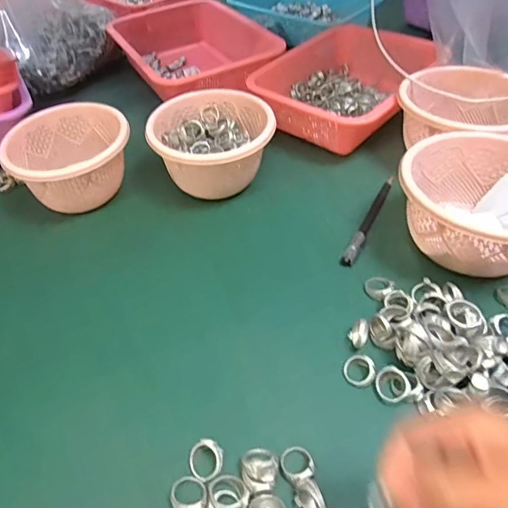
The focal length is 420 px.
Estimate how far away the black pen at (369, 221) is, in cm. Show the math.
Edges: (394, 178), (344, 266)
Real span across the view ≈ 11.2 cm
Span in the image = √((394 − 344)² + (266 − 178)²) = 101 px
Depth = focal length × real span ÷ span in the image = 420 × 11.2 ÷ 101 = 46.6 cm
